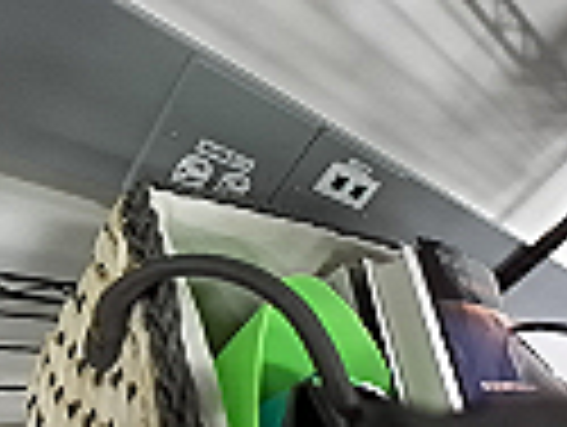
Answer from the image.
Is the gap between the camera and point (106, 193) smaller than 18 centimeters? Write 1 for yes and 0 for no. 0
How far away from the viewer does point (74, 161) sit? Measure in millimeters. Approximately 287 millimeters.
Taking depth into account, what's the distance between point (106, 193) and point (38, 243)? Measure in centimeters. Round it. Around 8 centimeters, point to point.
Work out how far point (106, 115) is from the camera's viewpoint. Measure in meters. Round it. Estimated at 0.28 meters.
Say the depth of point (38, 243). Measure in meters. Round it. 0.36 meters, roughly.
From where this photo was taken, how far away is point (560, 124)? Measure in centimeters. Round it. It's about 55 centimeters away.
